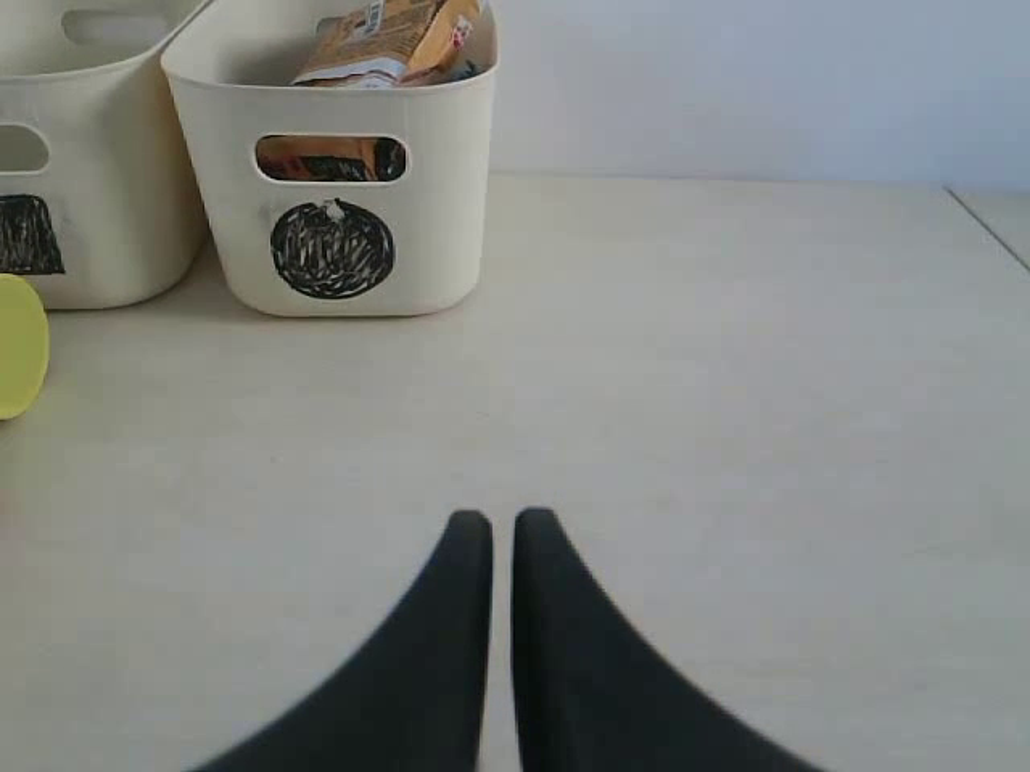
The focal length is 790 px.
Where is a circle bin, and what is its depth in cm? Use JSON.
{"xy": [451, 193], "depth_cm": 43.8}
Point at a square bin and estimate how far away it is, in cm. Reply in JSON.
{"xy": [97, 193], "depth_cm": 43.5}
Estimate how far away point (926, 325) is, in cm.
50.0
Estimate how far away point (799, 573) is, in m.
0.34
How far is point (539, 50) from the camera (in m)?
0.61
